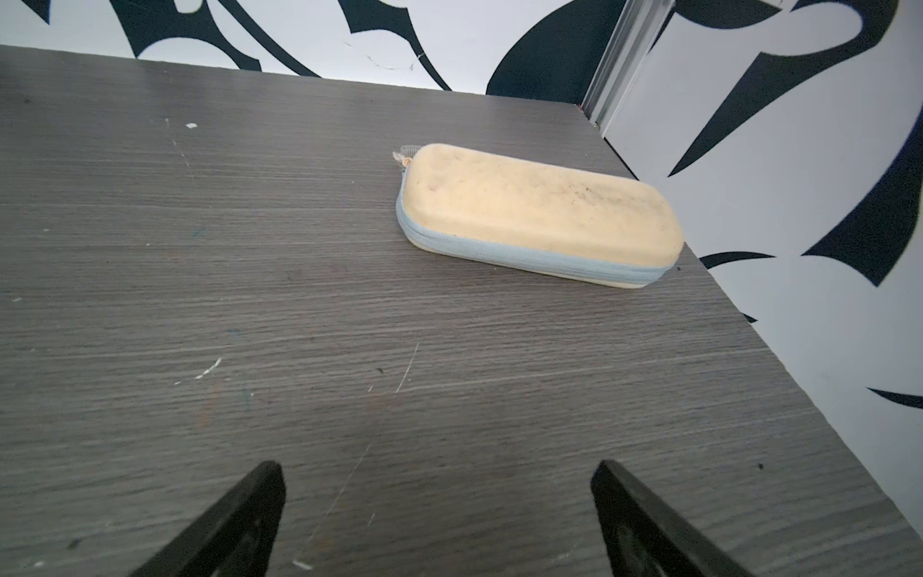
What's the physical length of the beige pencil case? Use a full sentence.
At full length, the beige pencil case measures close to 17.6cm.
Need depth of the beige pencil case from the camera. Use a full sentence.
The camera's distance to the beige pencil case comes out to 18.7cm.
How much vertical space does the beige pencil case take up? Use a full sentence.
The beige pencil case rises 4.8cm from the table.
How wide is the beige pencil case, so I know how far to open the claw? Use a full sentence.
Width-wise, the beige pencil case comes in at 6.8cm.
